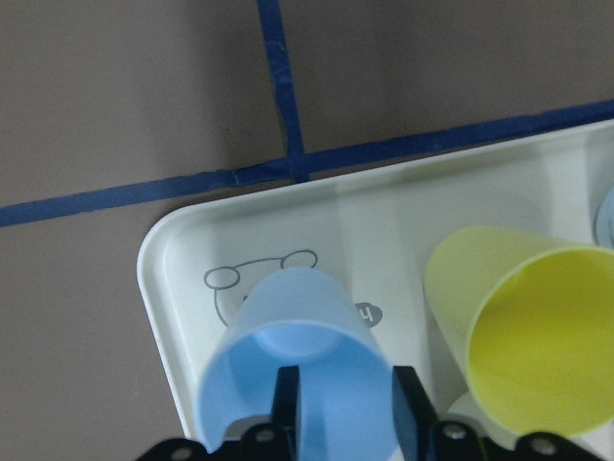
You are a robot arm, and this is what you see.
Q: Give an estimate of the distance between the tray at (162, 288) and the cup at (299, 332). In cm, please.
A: Around 7.4 cm, point to point.
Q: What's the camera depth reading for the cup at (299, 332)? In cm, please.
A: It's about 23.6 cm away.
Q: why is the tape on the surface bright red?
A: the tape isn't red, it's dark blue.
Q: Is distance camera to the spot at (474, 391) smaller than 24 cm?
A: yes
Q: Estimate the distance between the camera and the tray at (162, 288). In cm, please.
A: 23.2 cm, roughly.
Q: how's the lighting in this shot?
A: fairly dim
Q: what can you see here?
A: a pale tray with a line drawing on it, cups, dark gripper fingers and strips of tape on a brownish-grey surface.
